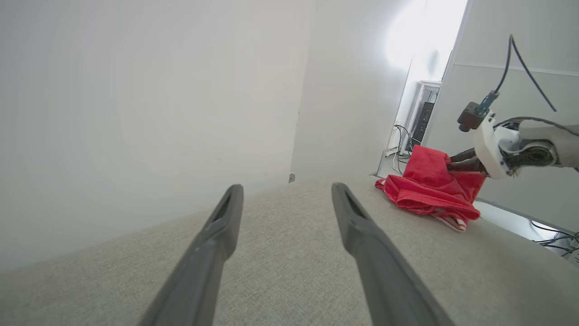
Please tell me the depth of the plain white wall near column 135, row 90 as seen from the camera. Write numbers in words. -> thirty-five centimetres
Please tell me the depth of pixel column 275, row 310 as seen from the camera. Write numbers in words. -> nineteen centimetres
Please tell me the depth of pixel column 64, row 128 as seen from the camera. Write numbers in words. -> twenty-nine centimetres
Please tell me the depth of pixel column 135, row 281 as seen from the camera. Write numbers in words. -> twenty centimetres
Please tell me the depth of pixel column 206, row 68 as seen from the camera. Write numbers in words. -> forty-two centimetres
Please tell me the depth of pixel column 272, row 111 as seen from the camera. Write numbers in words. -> fifty-nine centimetres
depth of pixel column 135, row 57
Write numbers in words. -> thirty-three centimetres
